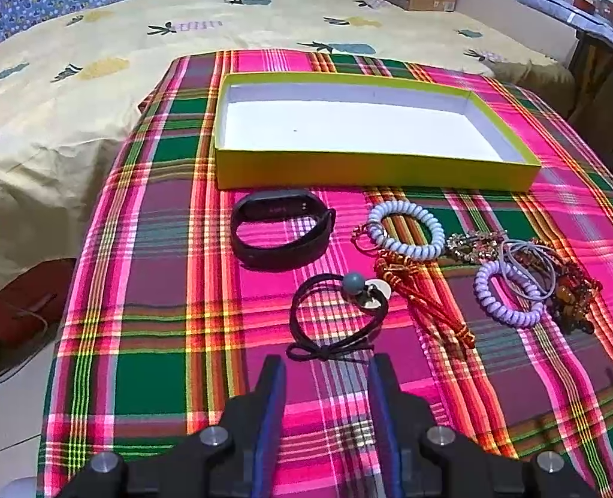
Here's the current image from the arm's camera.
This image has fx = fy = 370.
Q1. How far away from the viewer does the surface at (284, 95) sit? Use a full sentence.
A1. In camera coordinates, the surface at (284, 95) has a depth of 359 millimeters.

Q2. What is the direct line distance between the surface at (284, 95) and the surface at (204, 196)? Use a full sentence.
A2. The surface at (204, 196) lies at a distance from the surface at (284, 95) of about 169 millimeters.

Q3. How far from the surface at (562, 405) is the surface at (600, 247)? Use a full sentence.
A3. The surface at (562, 405) lies at a distance from the surface at (600, 247) of about 192 millimeters.

